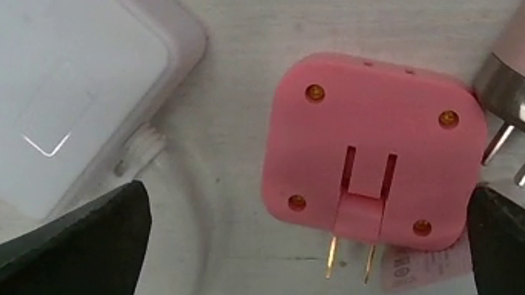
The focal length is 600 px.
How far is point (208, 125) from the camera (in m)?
0.202
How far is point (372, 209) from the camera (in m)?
0.188
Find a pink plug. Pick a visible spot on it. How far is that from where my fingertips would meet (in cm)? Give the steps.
Where the fingertips would meet: pixel (306, 202), depth ≈ 14.9 cm
Pink plug: pixel (373, 142), depth ≈ 18.0 cm
Ahead = object depth - fingertip depth = 18.0 - 14.9 = 3.1 cm
Right of the fingertips ≈ 1.9 cm
Down from the fingertips ≈ -1.4 cm
Distance = √(ahead² + right² + down²) = √(3.1² + 1.9² + (-1.4)²) = 3.9 cm
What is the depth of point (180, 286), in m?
0.223
